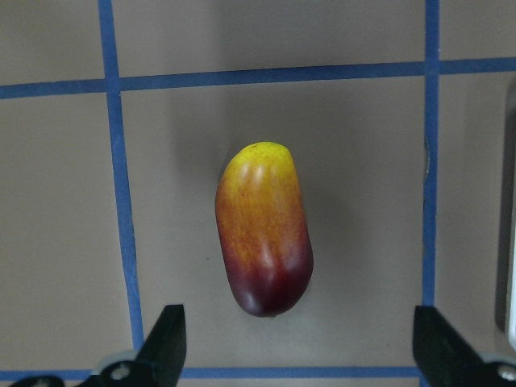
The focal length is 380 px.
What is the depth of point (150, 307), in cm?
32.4
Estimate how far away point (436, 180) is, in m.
0.30
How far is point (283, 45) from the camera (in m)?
0.28
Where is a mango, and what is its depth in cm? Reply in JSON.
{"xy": [264, 229], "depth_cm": 25.9}
